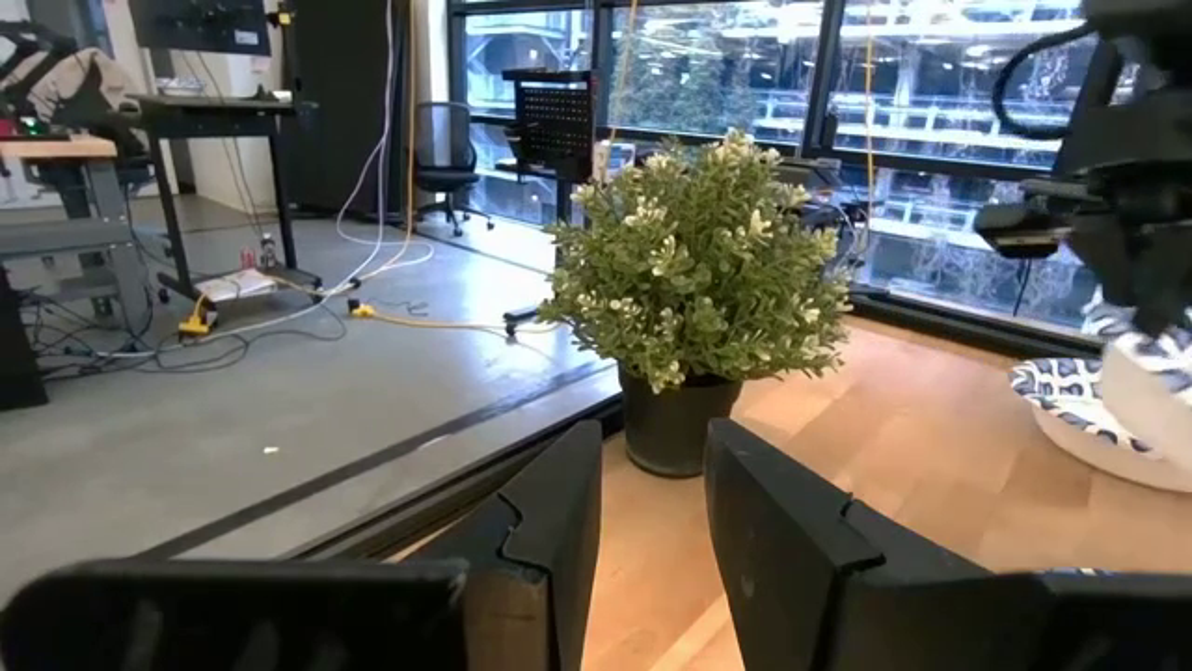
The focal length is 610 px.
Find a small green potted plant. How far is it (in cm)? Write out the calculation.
Position in the image: (701, 295)
Endpoints: (601, 355), (803, 228)
Span in the image = √((803 - 601)² + (355 - 228)²) = 239 px
Physical span ≈ 13.6 cm
Distance from the camera = focal length × physical span / span in the image = 610 × 13.6 / 239 = 34.7 cm
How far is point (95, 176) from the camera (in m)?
2.20
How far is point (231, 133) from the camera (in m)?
2.54
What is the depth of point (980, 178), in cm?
259.3
